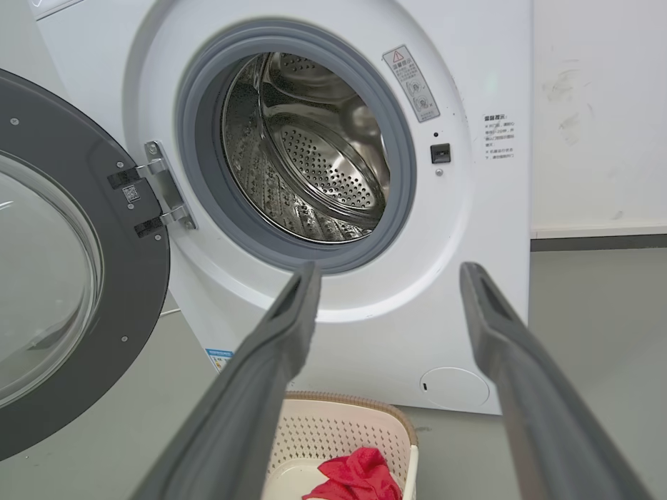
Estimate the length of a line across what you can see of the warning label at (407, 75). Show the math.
Real span ≈ 8.2 cm
Edges: (393, 50), (433, 119)
Span in the image = √((433 - 393)² + (119 - 50)²) = 80 px
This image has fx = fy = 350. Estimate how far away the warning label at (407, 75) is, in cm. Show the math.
Depth = focal length · real span / span in the image = 350 · 8.2 / 80 = 35.9 cm
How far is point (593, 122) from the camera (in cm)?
85.6
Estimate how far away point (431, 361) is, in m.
0.570
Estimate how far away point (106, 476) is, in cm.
66.0
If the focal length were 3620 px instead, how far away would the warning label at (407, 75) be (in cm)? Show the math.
Depth = focal length · real span / span in the image = 3620 · 8.2 / 80 = 371.0 cm
